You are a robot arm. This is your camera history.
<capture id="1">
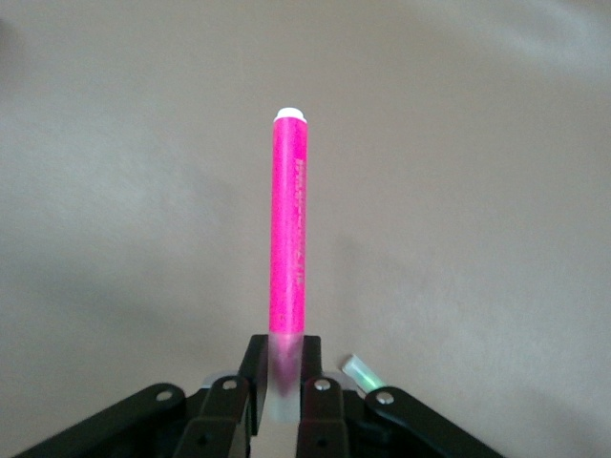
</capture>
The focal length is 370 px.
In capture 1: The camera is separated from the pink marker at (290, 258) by 14.6 centimeters.
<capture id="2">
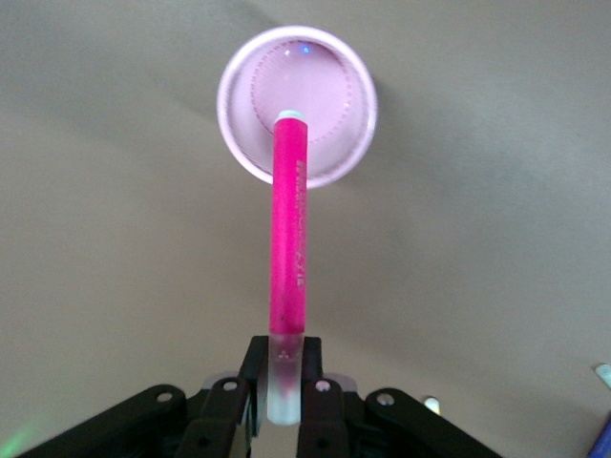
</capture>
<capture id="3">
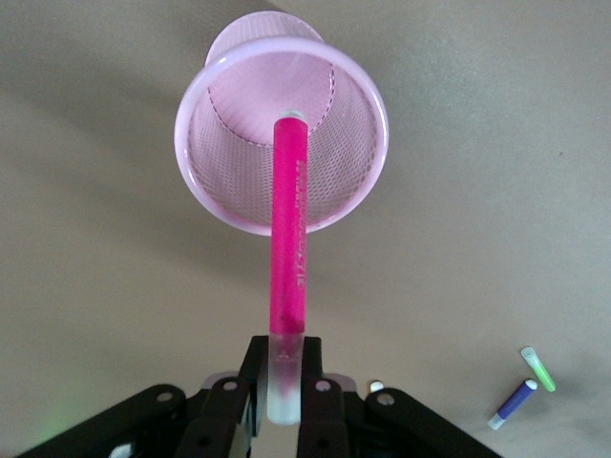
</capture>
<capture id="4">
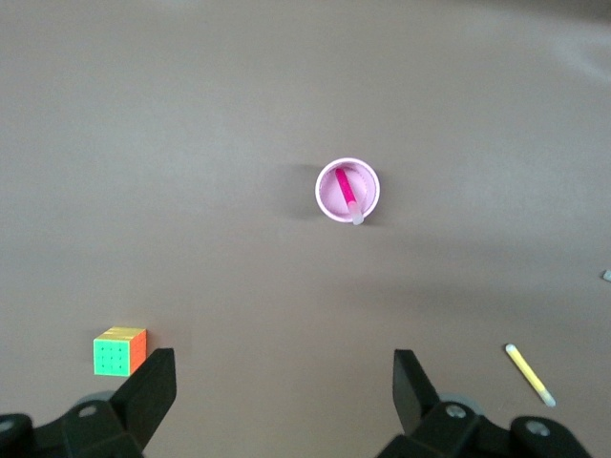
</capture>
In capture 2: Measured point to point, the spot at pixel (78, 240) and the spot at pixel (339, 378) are 32.1 centimeters apart.
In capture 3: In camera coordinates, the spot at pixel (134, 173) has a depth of 25.3 centimeters.
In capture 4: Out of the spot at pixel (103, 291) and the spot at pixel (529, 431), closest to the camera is the spot at pixel (529, 431).
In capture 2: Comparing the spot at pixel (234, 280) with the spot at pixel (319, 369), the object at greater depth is the spot at pixel (234, 280).
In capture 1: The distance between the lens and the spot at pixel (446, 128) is 32.5 centimeters.
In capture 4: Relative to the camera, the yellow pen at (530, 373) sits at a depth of 63.1 centimeters.
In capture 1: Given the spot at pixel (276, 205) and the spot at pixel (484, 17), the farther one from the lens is the spot at pixel (484, 17).
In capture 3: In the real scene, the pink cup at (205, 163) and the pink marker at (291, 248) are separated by 6.9 centimeters, point to point.
